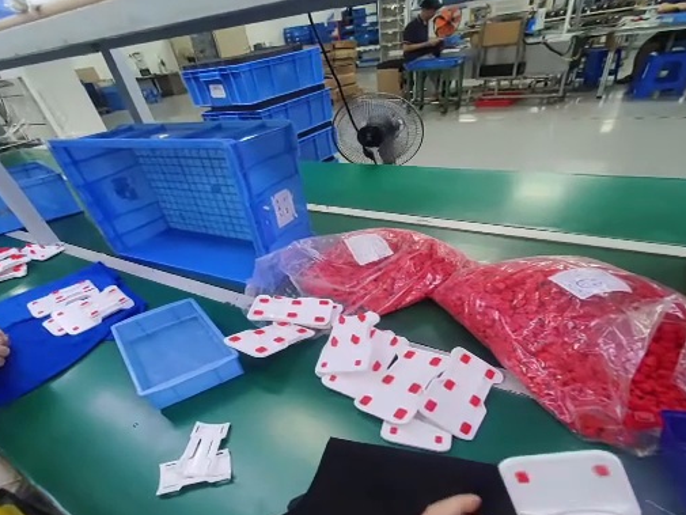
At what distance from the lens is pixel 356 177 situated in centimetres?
158.1

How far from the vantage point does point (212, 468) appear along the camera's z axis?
0.43 metres

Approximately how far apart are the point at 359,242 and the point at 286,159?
0.22 metres

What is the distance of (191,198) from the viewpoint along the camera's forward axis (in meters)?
0.94

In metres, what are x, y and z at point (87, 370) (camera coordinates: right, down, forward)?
(-0.404, 0.235, 0.614)

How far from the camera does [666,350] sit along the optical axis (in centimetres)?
53.1

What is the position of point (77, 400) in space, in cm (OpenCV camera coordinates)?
(-38.5, 27.3, 55.9)

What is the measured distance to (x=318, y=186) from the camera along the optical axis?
1.49m

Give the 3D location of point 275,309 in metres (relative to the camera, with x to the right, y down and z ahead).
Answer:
(-0.108, 0.108, 0.647)

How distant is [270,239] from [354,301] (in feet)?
0.63

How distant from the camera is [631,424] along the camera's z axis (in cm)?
46.5

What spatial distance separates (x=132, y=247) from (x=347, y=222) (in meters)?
0.55

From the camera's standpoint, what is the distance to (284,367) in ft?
1.91

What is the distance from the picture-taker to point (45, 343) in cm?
65.8

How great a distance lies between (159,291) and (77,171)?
0.37m

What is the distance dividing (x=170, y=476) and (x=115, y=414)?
0.538 feet

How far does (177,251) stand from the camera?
0.97 meters
